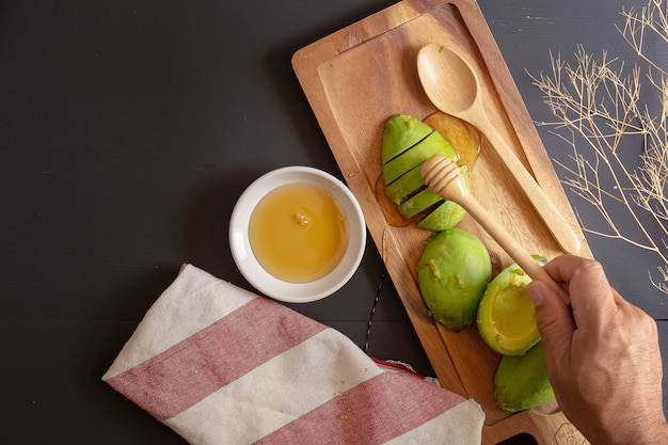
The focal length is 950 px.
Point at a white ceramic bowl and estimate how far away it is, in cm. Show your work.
Pixel: (259, 271)
Endpoints: (237, 201), (353, 272)
Size in the image = √((353 - 237)² + (272 - 201)²) = 136 px
Physical size ≈ 10.4 cm
Distance from the camera = focal length × physical size / size in the image = 950 × 10.4 / 136 = 72.6 cm
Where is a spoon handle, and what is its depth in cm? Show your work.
Pixel: (534, 192)
Endpoints: (481, 122), (576, 252)
Size in the image = √((576 - 481)² + (252 - 122)²) = 161 px
Physical size ≈ 12.6 cm
Distance from the camera = focal length × physical size / size in the image = 950 × 12.6 / 161 = 74.3 cm
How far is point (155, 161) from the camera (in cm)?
74.7
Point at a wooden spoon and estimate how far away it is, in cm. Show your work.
Pixel: (468, 108)
Endpoints: (424, 46), (577, 251)
Size in the image = √((577 - 424)² + (251 - 46)²) = 256 px
Physical size ≈ 20.2 cm
Distance from the camera = focal length × physical size / size in the image = 950 × 20.2 / 256 = 75.0 cm
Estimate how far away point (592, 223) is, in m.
0.763
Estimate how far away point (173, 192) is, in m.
0.747
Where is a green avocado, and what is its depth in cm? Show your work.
Pixel: (408, 174)
Endpoints: (396, 114), (435, 231)
Size in the image = √((435 - 396)² + (231 - 114)²) = 123 px
Physical size ≈ 9.4 cm
Distance from the camera = focal length × physical size / size in the image = 950 × 9.4 / 123 = 72.6 cm
